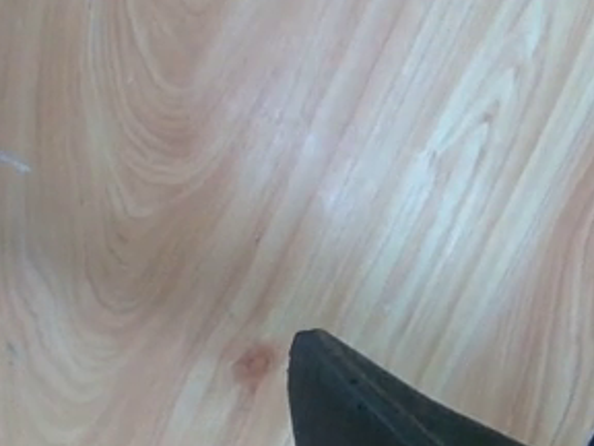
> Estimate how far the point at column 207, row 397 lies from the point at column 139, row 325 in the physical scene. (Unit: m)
0.034
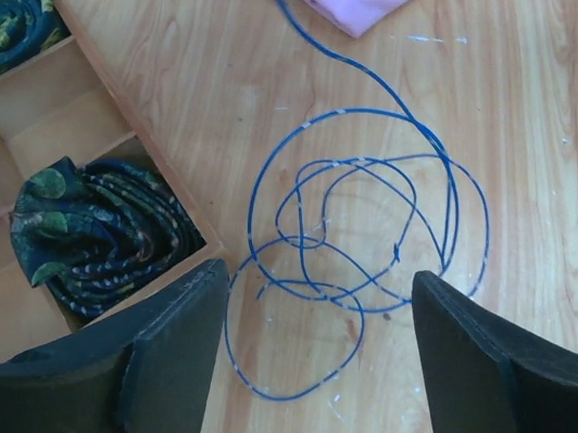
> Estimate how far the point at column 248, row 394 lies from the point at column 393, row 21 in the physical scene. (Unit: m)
0.277
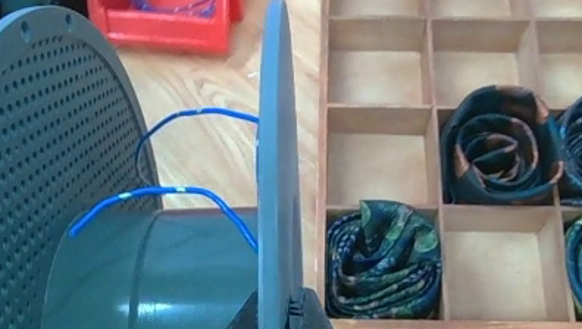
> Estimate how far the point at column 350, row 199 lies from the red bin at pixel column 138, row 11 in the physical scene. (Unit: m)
0.271
